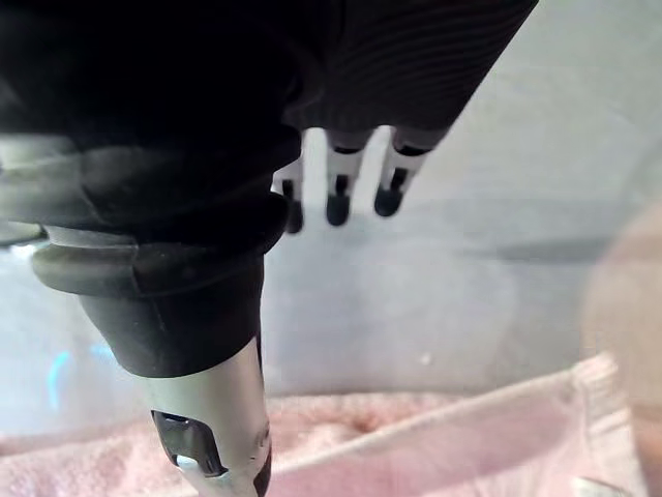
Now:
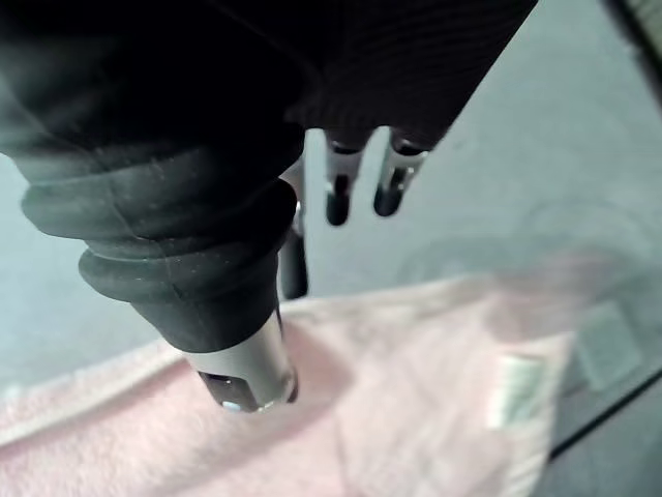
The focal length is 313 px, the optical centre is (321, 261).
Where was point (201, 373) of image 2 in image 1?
on the gripper
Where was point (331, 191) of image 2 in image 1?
on the gripper
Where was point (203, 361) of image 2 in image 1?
on the gripper
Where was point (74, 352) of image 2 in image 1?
hidden
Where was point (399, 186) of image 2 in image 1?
on the gripper
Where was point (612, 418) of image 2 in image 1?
out of view
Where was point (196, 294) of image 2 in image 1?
on the gripper
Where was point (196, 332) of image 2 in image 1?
on the gripper
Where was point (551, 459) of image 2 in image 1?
out of view
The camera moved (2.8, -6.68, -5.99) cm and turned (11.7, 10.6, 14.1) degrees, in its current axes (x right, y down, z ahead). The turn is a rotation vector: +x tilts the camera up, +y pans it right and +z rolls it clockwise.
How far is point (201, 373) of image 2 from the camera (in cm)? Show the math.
Match in image 1: it moves with the camera, so can't triangulate
Estimated depth ≈ 9.1 cm
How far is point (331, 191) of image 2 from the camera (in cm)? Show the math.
Match in image 1: it moves with the camera, so can't triangulate
Estimated depth ≈ 16.4 cm
